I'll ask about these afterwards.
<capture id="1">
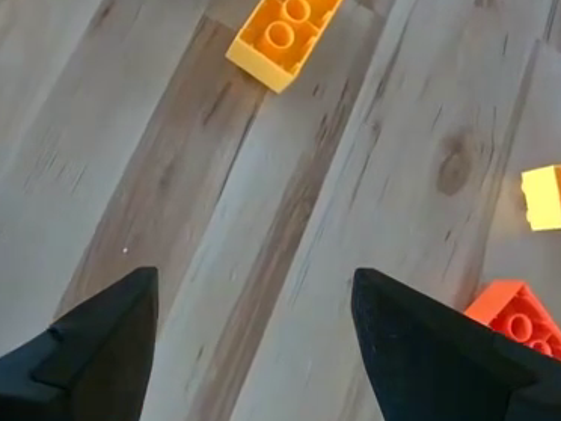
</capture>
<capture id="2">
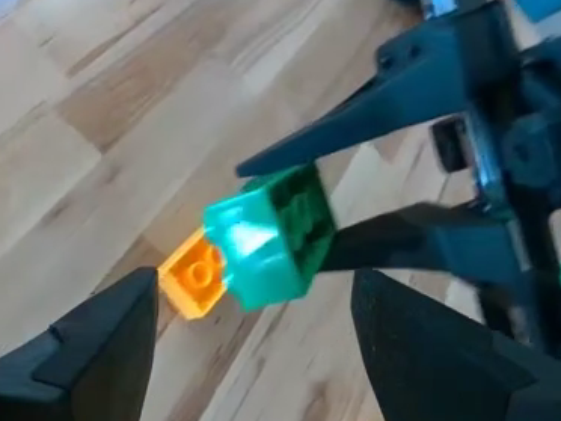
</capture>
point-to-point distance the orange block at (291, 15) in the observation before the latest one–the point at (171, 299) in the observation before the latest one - 14.3 centimeters.
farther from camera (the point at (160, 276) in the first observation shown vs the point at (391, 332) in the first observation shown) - The point at (160, 276) in the first observation shown.
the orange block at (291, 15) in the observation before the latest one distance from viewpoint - 23.3 centimeters.
